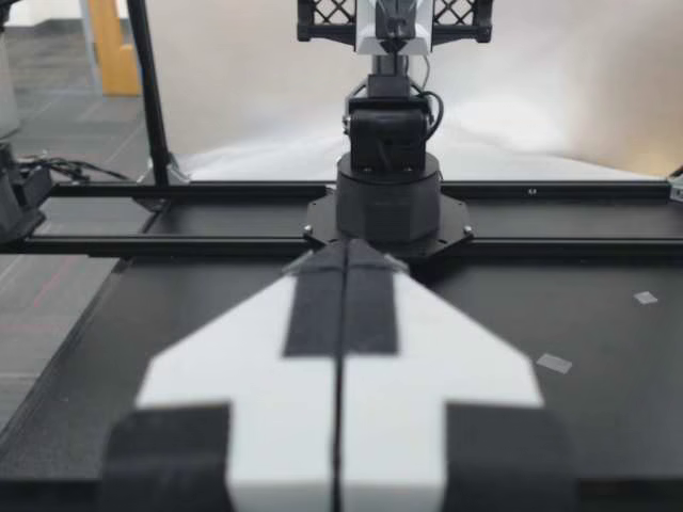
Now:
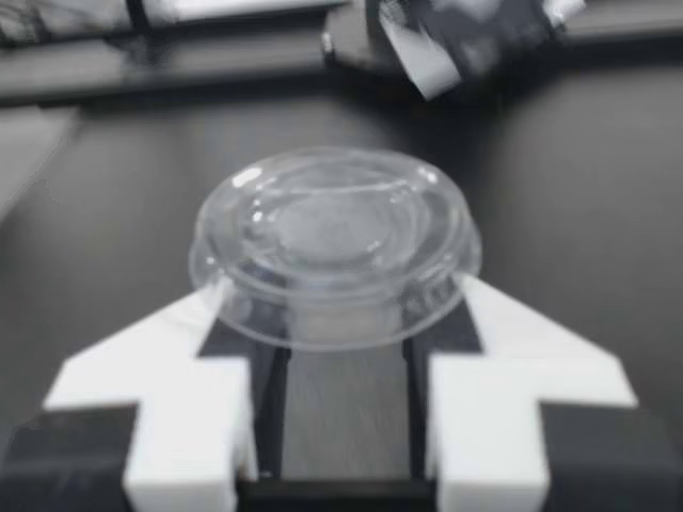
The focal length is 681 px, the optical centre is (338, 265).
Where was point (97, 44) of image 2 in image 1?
[128, 201]
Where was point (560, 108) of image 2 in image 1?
[466, 295]
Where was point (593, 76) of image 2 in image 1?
[491, 271]
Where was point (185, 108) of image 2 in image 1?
[201, 267]
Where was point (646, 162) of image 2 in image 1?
[514, 342]
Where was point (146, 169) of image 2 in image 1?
[177, 317]
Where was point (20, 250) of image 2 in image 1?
[93, 376]
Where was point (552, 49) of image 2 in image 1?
[464, 250]
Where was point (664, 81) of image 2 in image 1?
[536, 280]
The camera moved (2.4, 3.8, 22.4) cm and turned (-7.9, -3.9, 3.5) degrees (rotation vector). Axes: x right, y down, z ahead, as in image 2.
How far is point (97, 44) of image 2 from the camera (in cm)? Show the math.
Same point in image 1: (128, 201)
Lens distortion: small
Without the rotation = (128, 201) rotated by (7.9, 3.9, -3.5) degrees = (168, 118)
Parallax in y = 118 - 44 = 74 px
Pixels from centre = 118 - 265 = -147 px
Depth = (focal length * move down - pixels from centre * move ahead) / parallax = (681 * 3.8 - (-147) * 22.4) / 74 = (2587.8 - (-3292.8)) / 74 = 5880.6 / 74 = 79.5 cm
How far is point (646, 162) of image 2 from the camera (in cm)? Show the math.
Same point in image 1: (514, 342)
Lens distortion: small
Without the rotation = (514, 342) rotated by (7.9, 3.9, -3.5) degrees = (565, 236)
Parallax in x = 565 - 646 = -81 px
Pixels from centre = 565 - 338 = 227 px
Depth = (focal length * move right - pixels from centre * move ahead) / parallax = (681 * 2.4 - 227 * 22.4) / (-81) = (1634.4 - 5084.8) / (-81) = -3450.4 / (-81) = 42.6 cm
